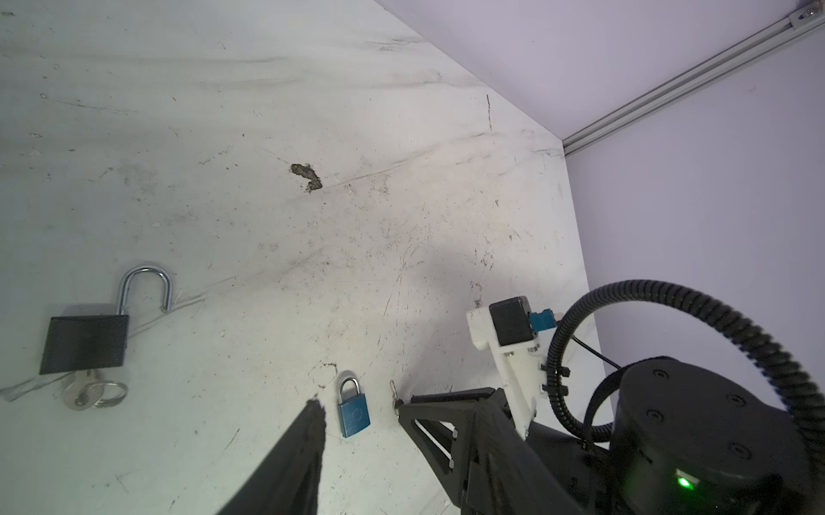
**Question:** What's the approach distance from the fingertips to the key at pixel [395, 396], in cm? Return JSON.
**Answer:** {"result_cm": 13.1}

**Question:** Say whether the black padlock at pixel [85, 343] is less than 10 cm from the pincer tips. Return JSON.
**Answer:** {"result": false}

